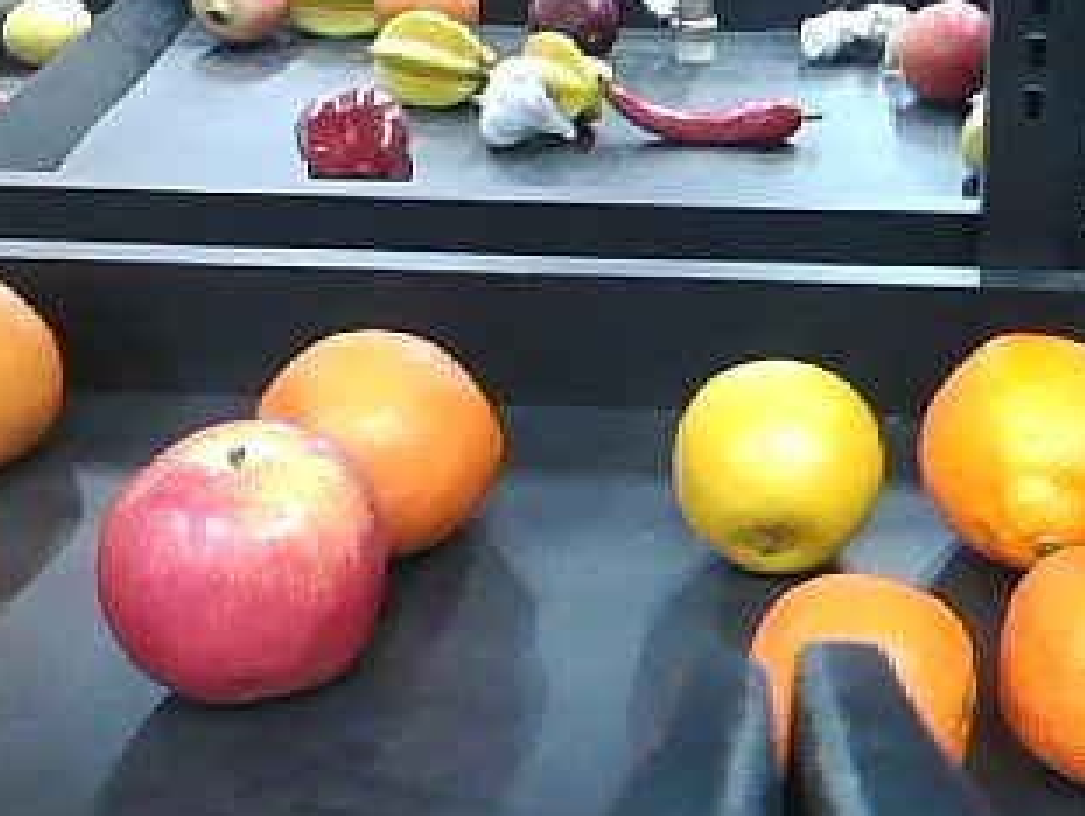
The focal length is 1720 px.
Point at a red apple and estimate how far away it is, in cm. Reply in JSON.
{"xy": [243, 548], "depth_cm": 56.5}
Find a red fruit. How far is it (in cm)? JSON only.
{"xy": [943, 40], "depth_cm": 133.4}
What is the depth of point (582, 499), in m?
0.755
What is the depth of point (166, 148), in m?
1.230
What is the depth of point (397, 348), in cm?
69.2
